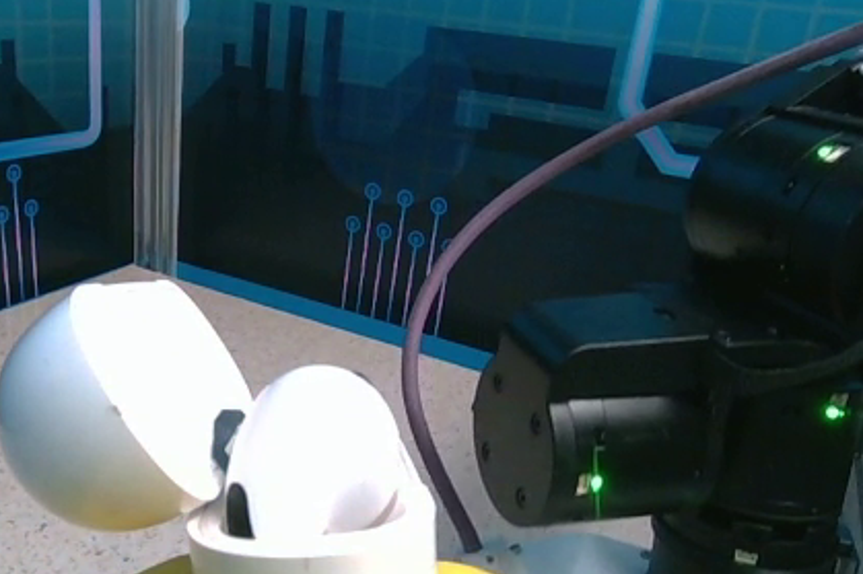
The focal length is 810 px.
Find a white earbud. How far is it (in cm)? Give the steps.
Position in the image: (318, 457)
Endpoints: (230, 464), (397, 438)
Span in pixels = √((397 − 230)² + (464 − 438)²) = 169 px
Physical span ≈ 1.6 cm
Distance = focal length × physical span ÷ span in pixels = 810 × 1.6 ÷ 169 = 7.7 cm
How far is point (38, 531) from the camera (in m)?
0.485
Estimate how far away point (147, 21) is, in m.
0.871
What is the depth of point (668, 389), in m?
0.243
